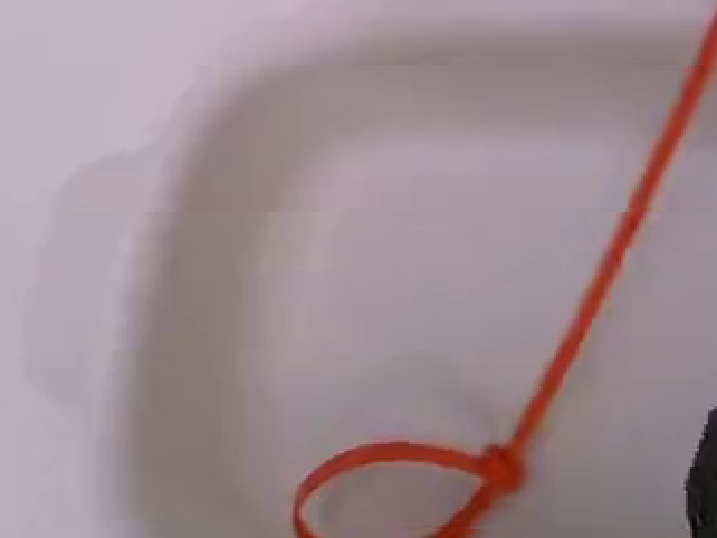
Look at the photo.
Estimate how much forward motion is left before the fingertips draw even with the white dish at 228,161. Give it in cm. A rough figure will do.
12 cm

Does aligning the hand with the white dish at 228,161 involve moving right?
no

